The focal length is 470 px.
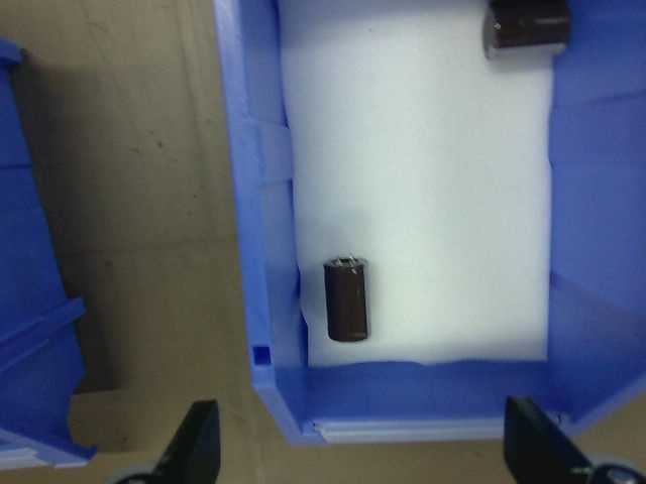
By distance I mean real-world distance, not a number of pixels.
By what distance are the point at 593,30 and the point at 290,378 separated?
0.255 meters

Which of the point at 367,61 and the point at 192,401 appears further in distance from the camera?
the point at 192,401

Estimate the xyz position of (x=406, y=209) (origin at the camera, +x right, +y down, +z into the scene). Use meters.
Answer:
(0.054, -0.022, 0.318)

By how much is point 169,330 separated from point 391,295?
0.175m

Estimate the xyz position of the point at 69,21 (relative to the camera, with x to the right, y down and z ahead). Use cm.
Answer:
(-18.0, -15.3, 32.4)

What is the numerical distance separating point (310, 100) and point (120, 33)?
14.4 centimetres

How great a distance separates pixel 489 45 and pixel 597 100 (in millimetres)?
70

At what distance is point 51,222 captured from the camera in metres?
0.353

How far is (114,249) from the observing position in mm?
355

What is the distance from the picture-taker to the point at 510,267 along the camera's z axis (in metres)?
0.323

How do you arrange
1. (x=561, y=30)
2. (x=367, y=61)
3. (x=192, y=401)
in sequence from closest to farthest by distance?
(x=561, y=30) < (x=367, y=61) < (x=192, y=401)

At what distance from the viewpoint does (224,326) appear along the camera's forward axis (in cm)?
36.2

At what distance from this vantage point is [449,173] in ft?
1.026

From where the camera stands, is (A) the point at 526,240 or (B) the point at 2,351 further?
(A) the point at 526,240

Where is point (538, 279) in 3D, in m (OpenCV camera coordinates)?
(0.146, 0.027, 0.323)

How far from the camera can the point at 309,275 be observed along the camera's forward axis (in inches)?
12.78

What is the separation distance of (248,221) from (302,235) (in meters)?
0.107

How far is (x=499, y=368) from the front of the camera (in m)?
0.335

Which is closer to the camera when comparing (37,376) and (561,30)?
(561,30)

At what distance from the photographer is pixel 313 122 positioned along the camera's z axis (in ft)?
1.013

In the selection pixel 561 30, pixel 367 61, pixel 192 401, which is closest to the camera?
pixel 561 30

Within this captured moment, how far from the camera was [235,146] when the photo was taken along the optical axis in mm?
207

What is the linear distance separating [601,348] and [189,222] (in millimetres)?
280
